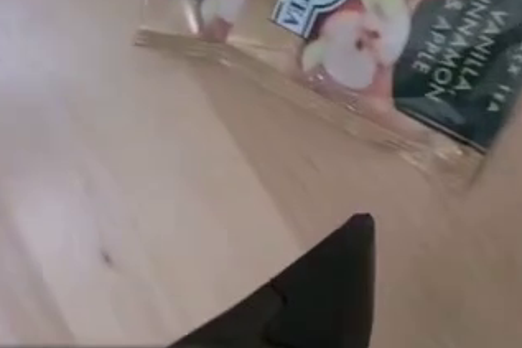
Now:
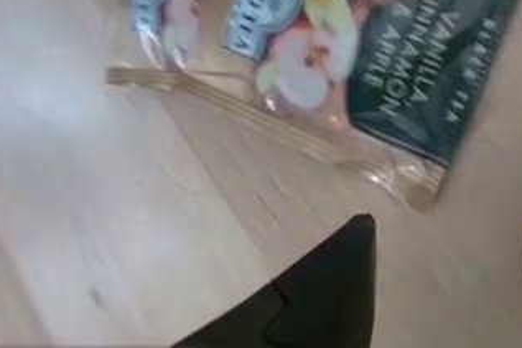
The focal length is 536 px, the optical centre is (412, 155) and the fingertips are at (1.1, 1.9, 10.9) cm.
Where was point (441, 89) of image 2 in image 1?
[485, 81]
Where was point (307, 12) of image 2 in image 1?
out of view
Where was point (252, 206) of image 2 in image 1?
[284, 178]
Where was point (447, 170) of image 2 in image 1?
[484, 156]
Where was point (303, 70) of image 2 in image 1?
[353, 51]
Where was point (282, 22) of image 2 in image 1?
[334, 3]
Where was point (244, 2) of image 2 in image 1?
out of view
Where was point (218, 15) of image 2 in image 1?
out of view
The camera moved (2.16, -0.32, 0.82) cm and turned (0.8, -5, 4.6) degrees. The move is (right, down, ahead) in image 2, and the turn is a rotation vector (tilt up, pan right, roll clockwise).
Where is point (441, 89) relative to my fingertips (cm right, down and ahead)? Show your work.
Same point in image 1: (485, 81)
Lens distortion: small
With the camera's turn undone = (485, 81) rotated by (-0.8, 5, -4.6) degrees = (527, 80)
Disparity in x = 527 − 441 = 86 px
Pixels from centre = 527 − 412 = 115 px
Depth = (focal length × move right − pixels from centre × move ahead) ÷ disparity = (536 × 2.16 − 115 × 0.82) ÷ 86 = (1157.76 − 94.3) ÷ 86 = 1063.46 ÷ 86 = 12.4 cm
Right of the camera = (x − centre x) × depth ÷ focal length = (441 − 412) × 12.4 ÷ 536 = 0.7 cm
Down from the camera = (y − centre y) × depth ÷ focal length = (89 − 155) × 12.4 ÷ 536 = -1.5 cm
Offset = (right, down, depth) − fingertips = (0.7, -1.5, 12.4) − (1.1, 1.9, 10.9) = (-0.4, -3.4, 1.5) cm
If I closed now, would that point be between the fingertips? no
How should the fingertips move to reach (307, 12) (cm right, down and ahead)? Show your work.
Same point in image 1: out of view, so can't triangulate
Estimated depth ≈ 13.2 cm
Right of the camera = (x − centre x) × depth ÷ focal length = (307 − 412) × 13.2 ÷ 536 = -2.6 cm
Down from the camera = (y − centre y) × depth ÷ focal length = (12 − 155) × 13.2 ÷ 536 = -3.5 cm
Offset = (right, down, depth) − fingertips = (-2.6, -3.5, 13.2) − (1.1, 1.9, 10.9) = (-3.7, -5.4, 2.3) cm
If I closed now, would that point be between the fingertips? no
